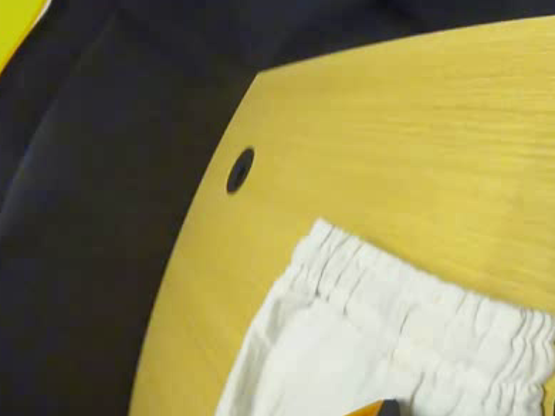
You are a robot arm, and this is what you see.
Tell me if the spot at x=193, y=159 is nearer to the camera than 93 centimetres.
Yes
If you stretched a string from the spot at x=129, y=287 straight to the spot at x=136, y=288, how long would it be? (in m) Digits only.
0.010
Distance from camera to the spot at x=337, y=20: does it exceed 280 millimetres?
Yes
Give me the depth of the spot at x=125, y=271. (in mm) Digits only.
581
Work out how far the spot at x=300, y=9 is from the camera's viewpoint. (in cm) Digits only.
58.5
